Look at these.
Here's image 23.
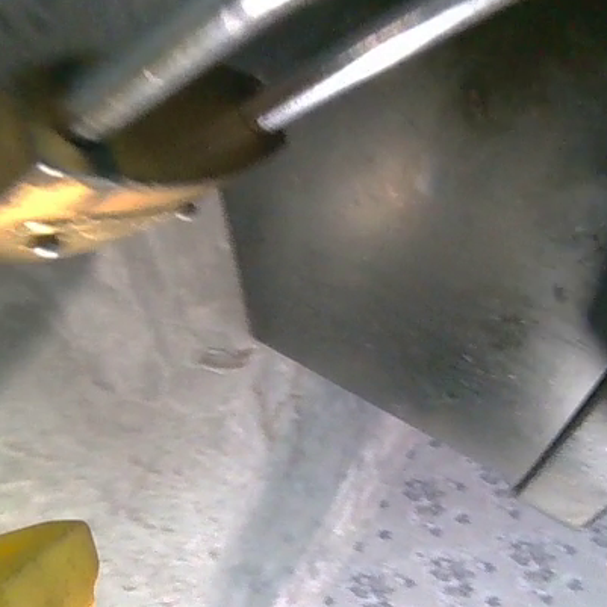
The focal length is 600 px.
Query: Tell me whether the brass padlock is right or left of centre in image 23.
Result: Left.
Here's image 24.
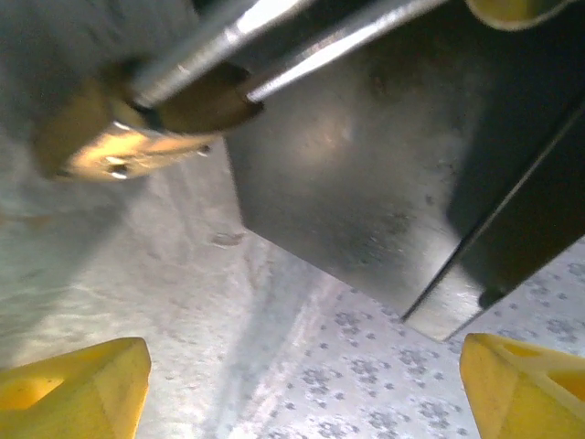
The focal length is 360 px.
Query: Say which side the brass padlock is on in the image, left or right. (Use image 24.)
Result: Left.
